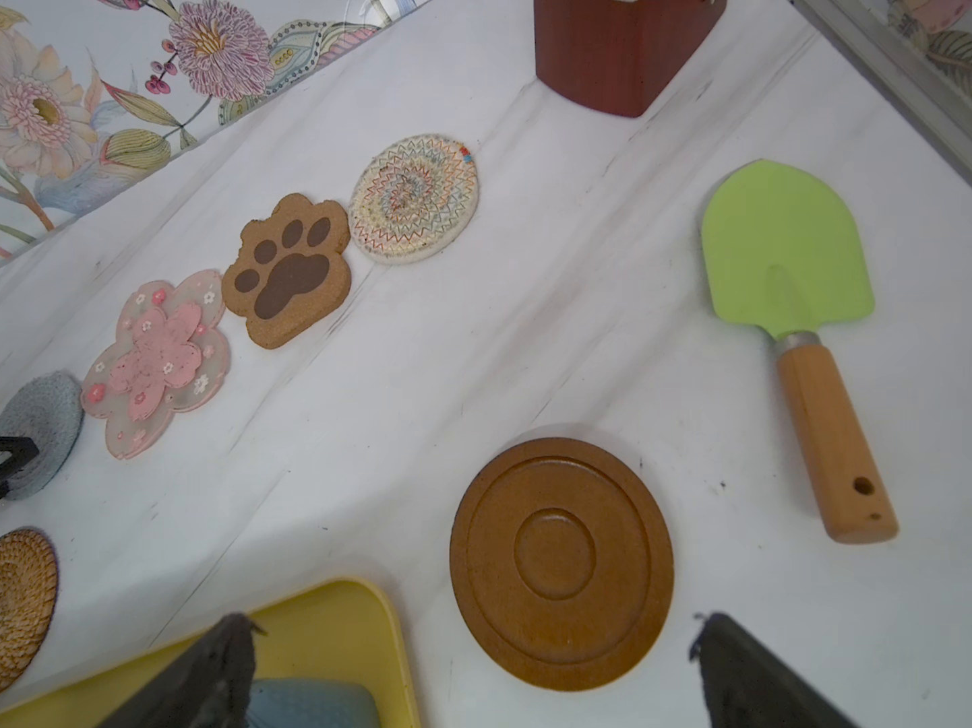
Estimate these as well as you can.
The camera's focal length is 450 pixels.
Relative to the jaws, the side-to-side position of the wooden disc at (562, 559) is 48mm to the right.
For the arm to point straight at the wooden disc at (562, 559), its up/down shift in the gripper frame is 88mm down.
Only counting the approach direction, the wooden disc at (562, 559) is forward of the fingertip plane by 102mm.
